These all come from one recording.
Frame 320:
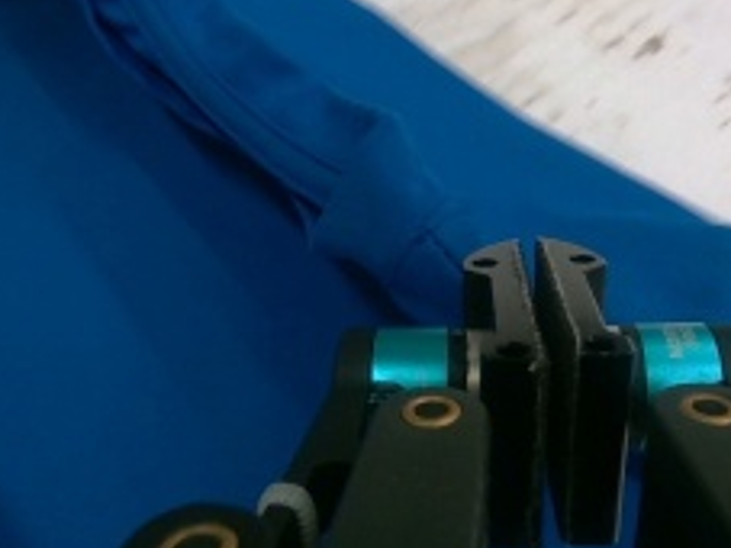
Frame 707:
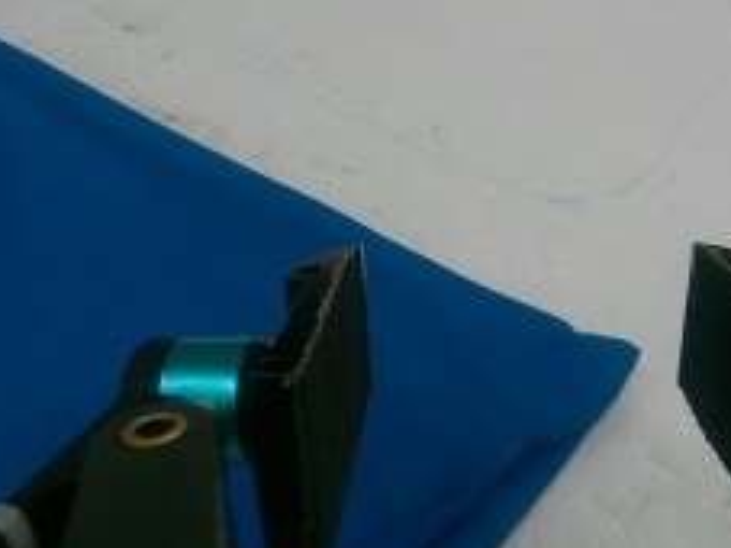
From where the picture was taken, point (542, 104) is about 266 millimetres away.
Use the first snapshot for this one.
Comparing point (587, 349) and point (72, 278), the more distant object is point (72, 278).
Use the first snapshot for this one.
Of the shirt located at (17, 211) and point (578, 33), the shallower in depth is the shirt located at (17, 211).
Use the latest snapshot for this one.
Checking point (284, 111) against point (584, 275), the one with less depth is point (584, 275).
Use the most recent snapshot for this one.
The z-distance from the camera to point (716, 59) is 277 millimetres.
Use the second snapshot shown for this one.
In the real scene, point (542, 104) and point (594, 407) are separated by 135 millimetres, point to point.
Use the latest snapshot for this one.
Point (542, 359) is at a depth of 184 millimetres.
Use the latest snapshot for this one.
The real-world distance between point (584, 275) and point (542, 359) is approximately 38 millimetres.
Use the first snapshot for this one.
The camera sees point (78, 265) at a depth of 202 millimetres.
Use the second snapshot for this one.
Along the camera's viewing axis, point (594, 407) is 175 millimetres out.
